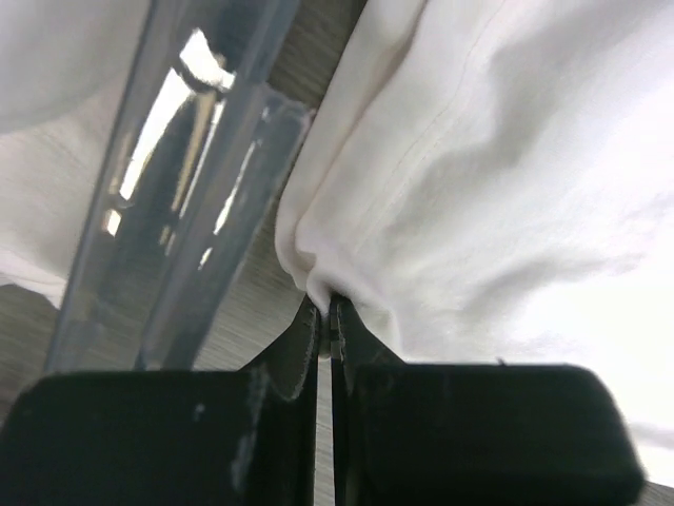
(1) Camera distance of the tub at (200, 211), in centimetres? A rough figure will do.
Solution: 14
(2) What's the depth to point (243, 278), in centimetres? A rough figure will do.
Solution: 15
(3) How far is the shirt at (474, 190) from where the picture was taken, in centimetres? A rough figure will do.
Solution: 14
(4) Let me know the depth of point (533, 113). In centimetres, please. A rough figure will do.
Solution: 13
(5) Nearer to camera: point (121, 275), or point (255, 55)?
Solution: point (255, 55)
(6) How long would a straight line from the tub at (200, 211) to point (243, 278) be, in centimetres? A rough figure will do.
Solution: 3
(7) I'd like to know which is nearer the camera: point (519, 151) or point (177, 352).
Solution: point (519, 151)
